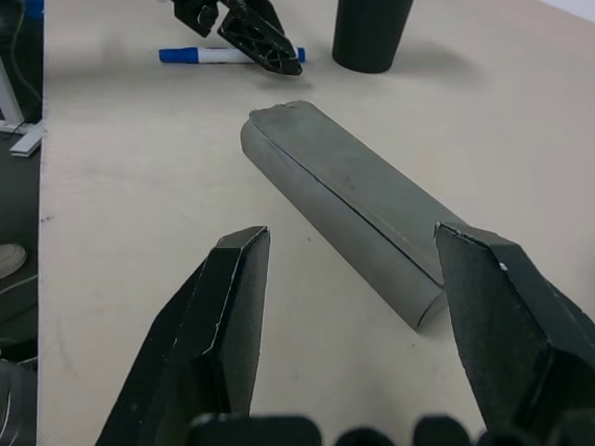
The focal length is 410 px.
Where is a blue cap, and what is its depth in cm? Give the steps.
Position in the image: (170, 55)
Edges: (159, 55), (198, 55)
Size in pixels = 198 − 159 = 39 px
True size ≈ 3.2 cm
Distance = focal length × true size ÷ size in pixels = 410 × 3.2 ÷ 39 = 33.6 cm
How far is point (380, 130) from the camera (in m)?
0.311
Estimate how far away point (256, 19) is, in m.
0.310
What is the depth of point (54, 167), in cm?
23.3
